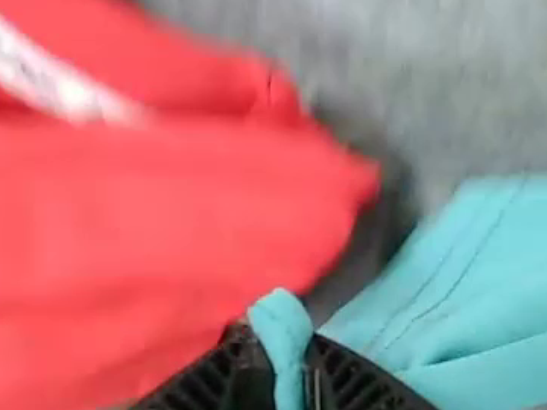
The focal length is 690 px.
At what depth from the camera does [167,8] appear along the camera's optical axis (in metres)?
0.221

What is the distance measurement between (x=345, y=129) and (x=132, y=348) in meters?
0.094

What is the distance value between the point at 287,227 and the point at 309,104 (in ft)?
0.214

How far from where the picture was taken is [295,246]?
16.8 cm

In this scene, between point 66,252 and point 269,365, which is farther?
point 66,252

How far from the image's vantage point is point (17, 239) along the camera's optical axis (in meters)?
0.169

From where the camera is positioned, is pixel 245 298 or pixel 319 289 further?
pixel 319 289

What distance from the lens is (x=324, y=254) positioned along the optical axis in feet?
0.556

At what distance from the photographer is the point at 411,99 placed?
0.710 ft

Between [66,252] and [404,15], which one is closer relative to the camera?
[66,252]

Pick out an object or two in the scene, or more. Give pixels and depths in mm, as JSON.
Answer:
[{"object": "red shirt", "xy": [50, 272], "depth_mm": 168}]

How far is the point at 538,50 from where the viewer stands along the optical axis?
21.1cm

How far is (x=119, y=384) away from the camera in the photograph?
7.46 inches

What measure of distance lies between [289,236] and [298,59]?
0.074 meters

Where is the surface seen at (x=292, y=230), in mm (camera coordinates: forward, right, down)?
(167, 5, 6)

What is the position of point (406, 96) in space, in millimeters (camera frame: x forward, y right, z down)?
(216, 42, -34)

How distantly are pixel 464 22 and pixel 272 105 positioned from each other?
2.73 inches

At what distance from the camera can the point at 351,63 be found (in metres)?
0.217
